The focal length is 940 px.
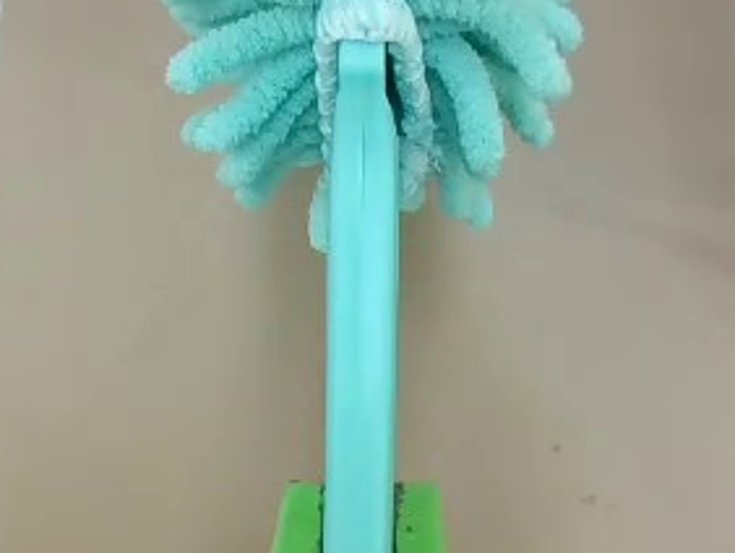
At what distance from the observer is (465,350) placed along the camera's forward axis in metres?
0.399

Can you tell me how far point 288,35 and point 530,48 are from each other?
3.5 centimetres

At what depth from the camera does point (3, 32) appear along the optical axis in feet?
1.371

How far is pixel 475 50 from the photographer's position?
135mm

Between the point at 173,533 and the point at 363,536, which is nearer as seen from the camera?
the point at 363,536

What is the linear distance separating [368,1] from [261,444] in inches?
11.84

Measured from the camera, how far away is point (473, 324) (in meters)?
0.400

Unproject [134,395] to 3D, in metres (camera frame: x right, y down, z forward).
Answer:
(-0.101, 0.052, 0.399)

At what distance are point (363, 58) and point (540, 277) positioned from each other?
0.959 ft

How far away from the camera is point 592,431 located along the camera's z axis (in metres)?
0.394

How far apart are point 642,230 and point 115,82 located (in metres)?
0.247

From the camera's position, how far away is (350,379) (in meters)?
0.120

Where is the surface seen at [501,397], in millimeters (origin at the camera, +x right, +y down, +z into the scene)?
(58, 52, 396)

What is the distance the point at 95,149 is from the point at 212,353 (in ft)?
0.352

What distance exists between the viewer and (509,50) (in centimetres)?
13.3

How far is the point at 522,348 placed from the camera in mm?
399

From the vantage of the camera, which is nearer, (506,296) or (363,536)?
(363,536)

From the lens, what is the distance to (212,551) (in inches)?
15.41

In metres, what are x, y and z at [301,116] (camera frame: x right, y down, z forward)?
(-0.010, -0.024, 0.137)

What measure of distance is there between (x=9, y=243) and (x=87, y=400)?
8.1 cm
